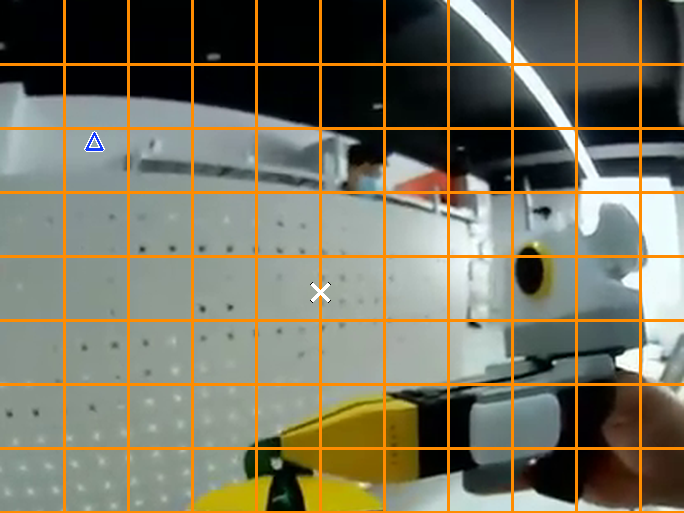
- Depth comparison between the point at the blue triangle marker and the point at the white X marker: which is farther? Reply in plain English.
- The point at the blue triangle marker sits farther back.
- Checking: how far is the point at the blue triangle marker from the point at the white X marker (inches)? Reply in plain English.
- Straight line: 105.4 inches.
